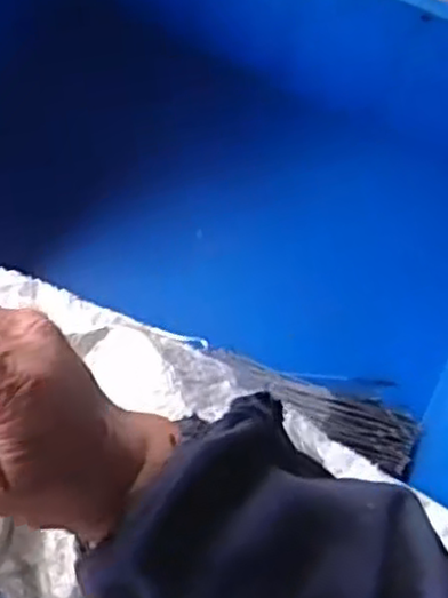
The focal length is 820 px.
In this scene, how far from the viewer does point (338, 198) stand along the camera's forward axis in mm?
932

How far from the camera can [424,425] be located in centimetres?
78.9

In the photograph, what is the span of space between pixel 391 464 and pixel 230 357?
0.594 feet

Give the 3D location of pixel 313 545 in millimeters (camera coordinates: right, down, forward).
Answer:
(33, 89, 317)

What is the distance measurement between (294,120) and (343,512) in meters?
0.61

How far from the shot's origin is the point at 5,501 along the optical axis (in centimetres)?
28.9

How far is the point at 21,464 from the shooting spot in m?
0.29

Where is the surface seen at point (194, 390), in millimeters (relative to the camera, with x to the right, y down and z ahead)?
(-18, 54, 515)

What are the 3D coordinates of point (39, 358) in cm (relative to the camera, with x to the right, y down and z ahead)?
(-6.3, 1.9, 28.3)

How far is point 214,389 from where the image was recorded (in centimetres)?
53.3

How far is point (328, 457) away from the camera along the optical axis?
60.0 cm

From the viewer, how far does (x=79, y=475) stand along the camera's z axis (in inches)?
12.04

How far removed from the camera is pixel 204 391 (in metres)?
0.52

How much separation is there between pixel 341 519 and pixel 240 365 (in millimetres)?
501

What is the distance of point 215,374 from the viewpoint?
54.5 cm
